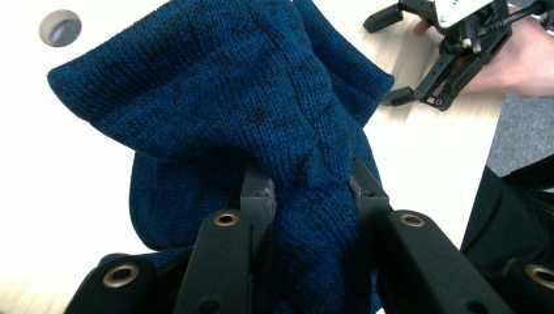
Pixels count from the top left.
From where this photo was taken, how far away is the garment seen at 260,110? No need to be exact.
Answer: ~0.09m
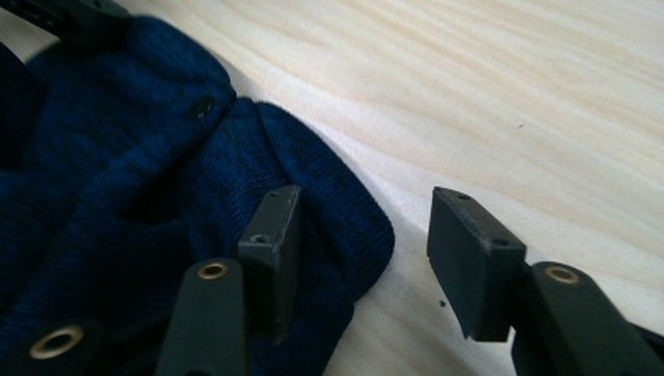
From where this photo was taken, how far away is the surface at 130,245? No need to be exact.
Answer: ~0.09m
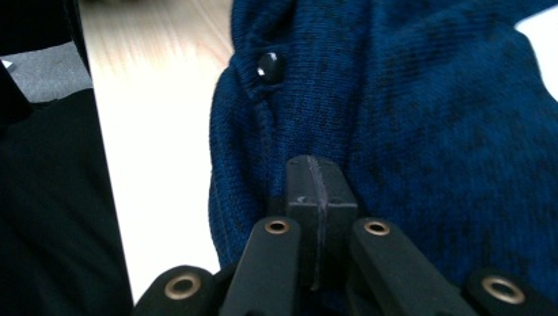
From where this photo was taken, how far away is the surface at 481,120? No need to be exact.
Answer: ~0.13m
